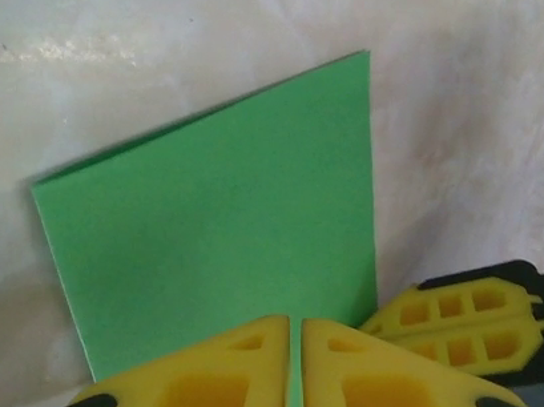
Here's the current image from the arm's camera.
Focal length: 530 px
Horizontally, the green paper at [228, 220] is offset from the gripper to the left.
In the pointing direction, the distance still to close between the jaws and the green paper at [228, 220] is 1.3 inches.
